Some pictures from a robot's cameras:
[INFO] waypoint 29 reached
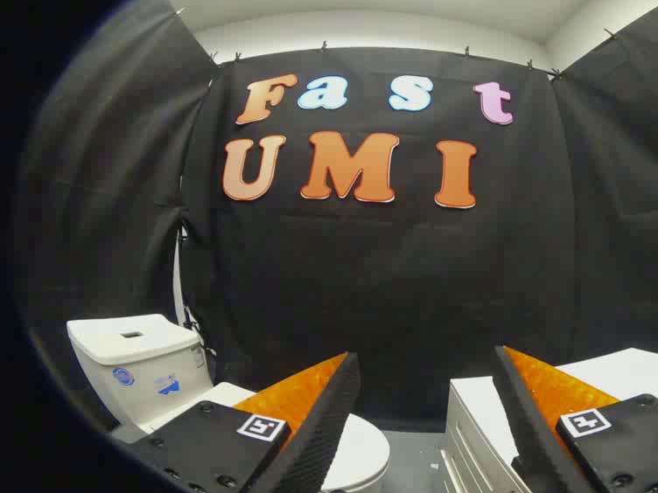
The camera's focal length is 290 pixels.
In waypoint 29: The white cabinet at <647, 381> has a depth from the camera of 254 mm.
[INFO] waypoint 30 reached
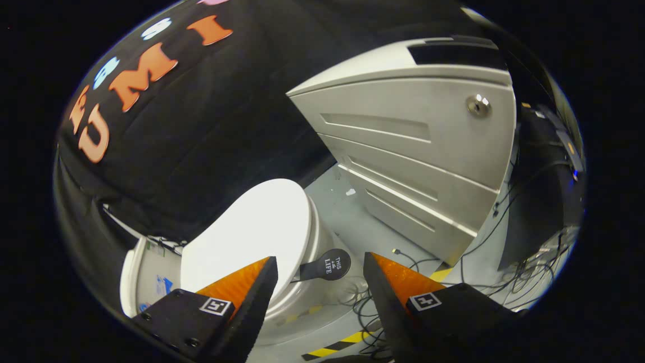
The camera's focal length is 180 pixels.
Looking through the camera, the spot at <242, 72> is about 717 mm away.
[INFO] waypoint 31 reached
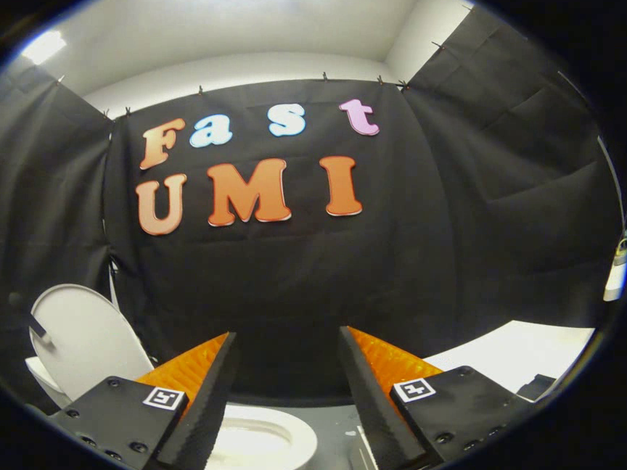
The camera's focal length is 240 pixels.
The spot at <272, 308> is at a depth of 1020 mm.
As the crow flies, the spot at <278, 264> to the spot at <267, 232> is 170 mm.
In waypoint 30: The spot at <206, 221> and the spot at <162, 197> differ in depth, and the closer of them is the spot at <162, 197>.
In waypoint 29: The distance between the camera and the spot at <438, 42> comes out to 1196 mm.
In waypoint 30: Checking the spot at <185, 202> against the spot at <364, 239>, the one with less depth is the spot at <364, 239>.
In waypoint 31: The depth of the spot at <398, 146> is 1167 mm.
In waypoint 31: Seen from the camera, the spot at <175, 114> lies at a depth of 1076 mm.
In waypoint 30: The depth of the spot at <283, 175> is 1220 mm.
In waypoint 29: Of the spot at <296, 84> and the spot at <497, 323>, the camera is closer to the spot at <497, 323>.
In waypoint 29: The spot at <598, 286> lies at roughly 823 mm from the camera.
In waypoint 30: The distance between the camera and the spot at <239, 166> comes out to 1012 mm.
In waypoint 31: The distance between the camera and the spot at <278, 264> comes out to 1034 mm.
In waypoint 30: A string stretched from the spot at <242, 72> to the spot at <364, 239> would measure 1022 mm.
